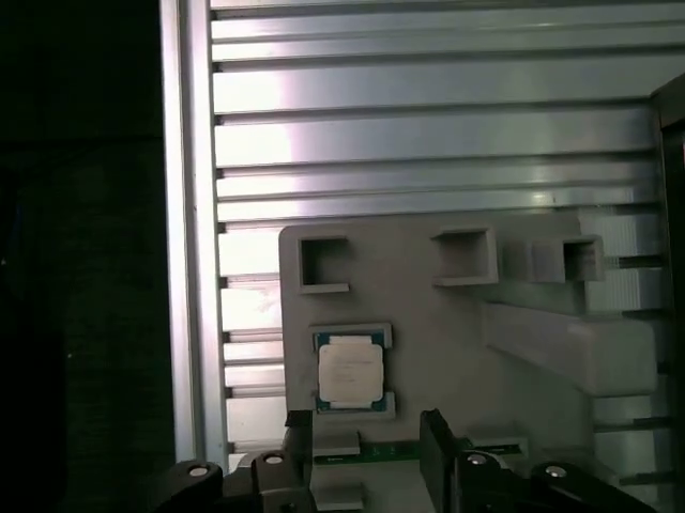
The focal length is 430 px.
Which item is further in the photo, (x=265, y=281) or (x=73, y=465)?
(x=73, y=465)

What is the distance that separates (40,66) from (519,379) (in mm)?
1411

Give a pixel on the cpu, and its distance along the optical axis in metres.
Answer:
[350,372], 0.285 metres

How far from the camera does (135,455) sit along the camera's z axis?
1.117 metres

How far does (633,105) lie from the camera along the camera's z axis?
0.315 meters

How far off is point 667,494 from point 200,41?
47.7cm

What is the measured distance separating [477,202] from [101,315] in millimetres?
1121

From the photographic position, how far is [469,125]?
0.314 metres

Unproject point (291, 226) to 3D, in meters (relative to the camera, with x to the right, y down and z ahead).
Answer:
(-0.035, -0.025, 0.304)

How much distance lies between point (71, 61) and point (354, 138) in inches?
47.59

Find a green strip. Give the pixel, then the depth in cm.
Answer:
(369,454), 28.1 cm

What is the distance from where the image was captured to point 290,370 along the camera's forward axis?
0.299 meters

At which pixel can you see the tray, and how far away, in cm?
(428, 322), 30.2 cm

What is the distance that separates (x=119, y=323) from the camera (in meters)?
1.130

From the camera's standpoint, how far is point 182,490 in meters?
0.096

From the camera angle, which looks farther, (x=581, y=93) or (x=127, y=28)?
(x=127, y=28)

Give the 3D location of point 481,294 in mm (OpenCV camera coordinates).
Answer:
(100, 24, 303)

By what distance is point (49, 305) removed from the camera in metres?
1.130

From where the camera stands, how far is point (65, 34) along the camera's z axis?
1149mm
